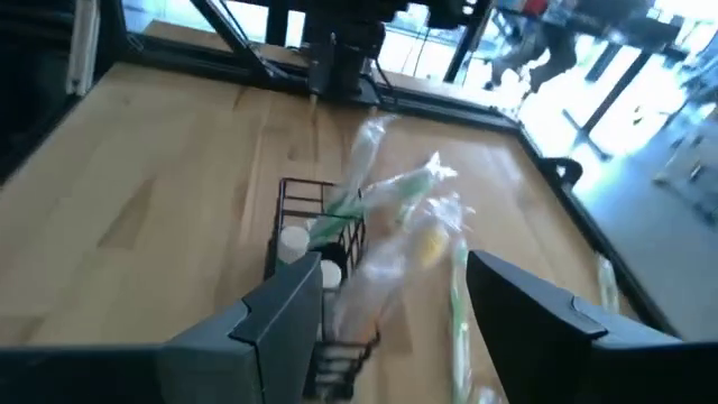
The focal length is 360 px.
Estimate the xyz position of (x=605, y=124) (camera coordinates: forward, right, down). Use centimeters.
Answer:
(327.8, 218.0, -70.6)

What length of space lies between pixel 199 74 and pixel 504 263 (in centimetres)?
60.4

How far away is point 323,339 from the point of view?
0.795 ft

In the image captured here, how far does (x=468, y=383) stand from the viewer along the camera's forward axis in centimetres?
32.5

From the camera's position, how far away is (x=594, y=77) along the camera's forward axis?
3.494 m

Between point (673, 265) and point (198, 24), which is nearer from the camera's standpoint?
point (198, 24)

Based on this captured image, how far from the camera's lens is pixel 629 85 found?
302.6 cm

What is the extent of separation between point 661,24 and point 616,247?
276.4 cm

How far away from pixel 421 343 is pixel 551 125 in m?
3.196

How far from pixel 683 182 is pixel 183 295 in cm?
378.7

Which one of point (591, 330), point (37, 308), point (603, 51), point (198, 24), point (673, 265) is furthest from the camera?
point (603, 51)

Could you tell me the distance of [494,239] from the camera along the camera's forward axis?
19.31 inches

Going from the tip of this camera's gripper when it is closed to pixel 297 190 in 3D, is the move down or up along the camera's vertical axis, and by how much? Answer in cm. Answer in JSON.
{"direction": "up", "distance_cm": 3.2}

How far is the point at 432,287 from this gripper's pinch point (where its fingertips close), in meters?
0.309

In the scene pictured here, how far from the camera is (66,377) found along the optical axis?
0.111ft

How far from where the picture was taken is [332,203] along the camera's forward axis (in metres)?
0.310

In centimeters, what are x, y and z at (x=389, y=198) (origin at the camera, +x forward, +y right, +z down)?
(28.4, 1.8, -0.3)

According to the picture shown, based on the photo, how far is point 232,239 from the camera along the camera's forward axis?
37.7 cm

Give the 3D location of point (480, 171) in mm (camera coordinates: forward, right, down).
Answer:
(605, 191, -50)

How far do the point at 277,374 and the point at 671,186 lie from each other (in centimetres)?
365.0

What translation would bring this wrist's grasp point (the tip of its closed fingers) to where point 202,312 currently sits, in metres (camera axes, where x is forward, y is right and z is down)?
(0.205, -0.154, 0.079)

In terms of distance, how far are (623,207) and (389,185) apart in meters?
2.714

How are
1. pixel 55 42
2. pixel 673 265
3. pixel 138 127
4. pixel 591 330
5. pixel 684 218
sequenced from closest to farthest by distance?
pixel 591 330 < pixel 138 127 < pixel 55 42 < pixel 673 265 < pixel 684 218

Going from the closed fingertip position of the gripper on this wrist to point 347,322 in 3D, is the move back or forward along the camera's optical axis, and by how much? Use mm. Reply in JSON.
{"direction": "forward", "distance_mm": 124}

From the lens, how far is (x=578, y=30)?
2.283 meters

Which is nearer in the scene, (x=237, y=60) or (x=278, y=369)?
(x=278, y=369)

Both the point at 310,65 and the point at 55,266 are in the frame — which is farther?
the point at 310,65
